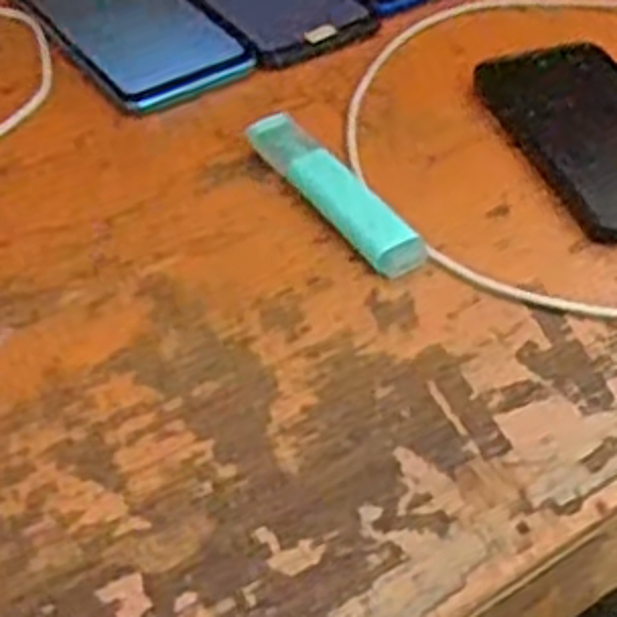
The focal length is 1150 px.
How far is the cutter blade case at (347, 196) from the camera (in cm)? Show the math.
Edge pixels: (262, 118), (413, 269)
Physical size ≈ 9.5 cm
Size in pixels = √((413 - 262)² + (269 - 118)²) = 214 px
Distance = focal length · physical size / size in pixels = 1150 · 9.5 / 214 = 51.1 cm
